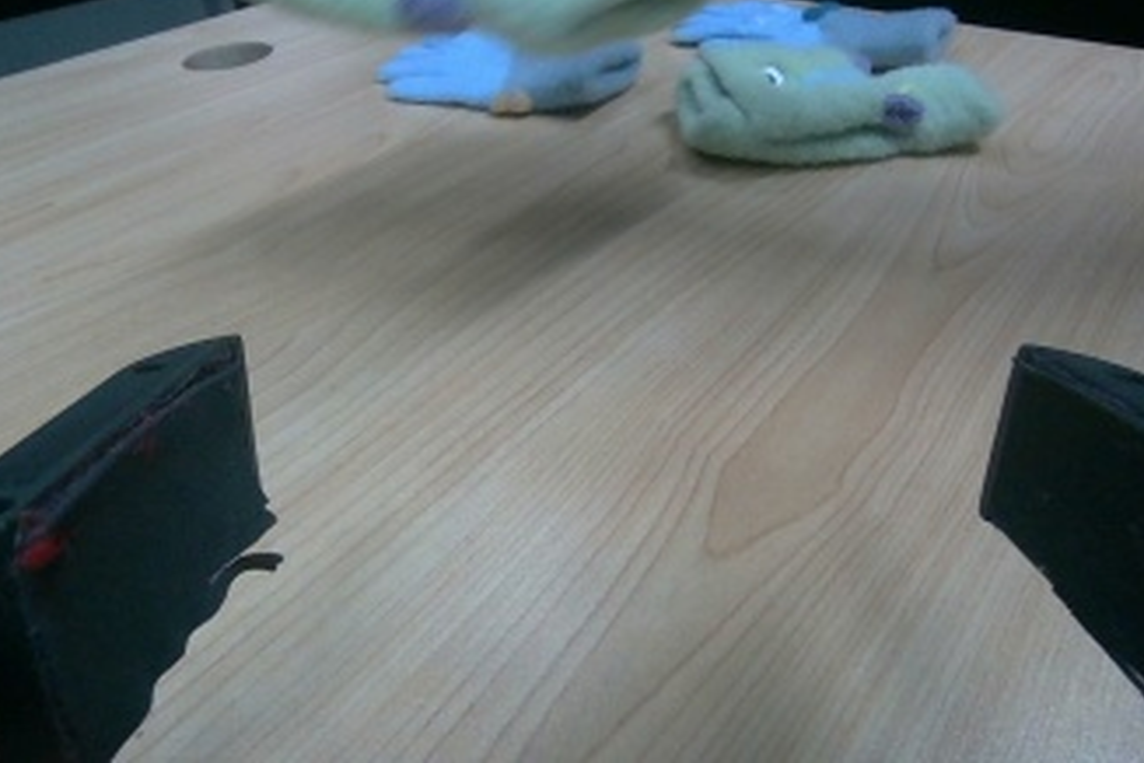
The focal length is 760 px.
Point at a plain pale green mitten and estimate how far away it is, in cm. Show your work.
Pixel: (781, 106)
Endpoints: (681, 93), (991, 127)
Size in the image = √((991 - 681)² + (127 - 93)²) = 312 px
Actual size ≈ 11.5 cm
Distance = focal length · actual size / size in the image = 760 · 11.5 / 312 = 28.0 cm
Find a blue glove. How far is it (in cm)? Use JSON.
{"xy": [463, 71], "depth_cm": 36.0}
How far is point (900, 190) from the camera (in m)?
0.26
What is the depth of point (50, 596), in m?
0.06
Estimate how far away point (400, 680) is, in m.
0.13
